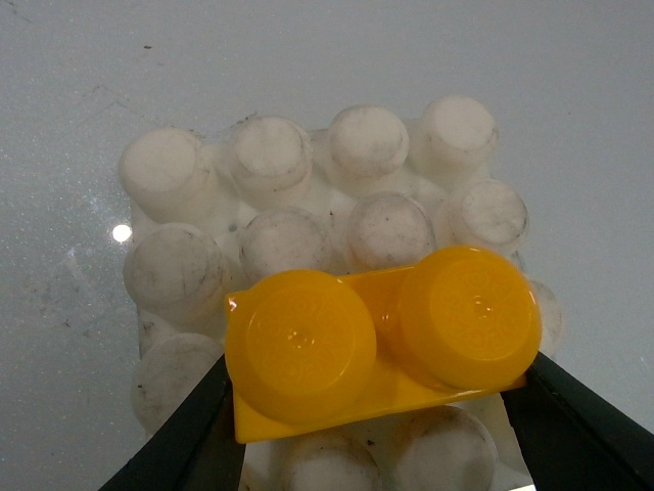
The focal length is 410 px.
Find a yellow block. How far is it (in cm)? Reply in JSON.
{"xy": [325, 350], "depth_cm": 6.9}
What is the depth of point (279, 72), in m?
0.165
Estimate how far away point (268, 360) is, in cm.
6.8
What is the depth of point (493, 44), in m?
0.180
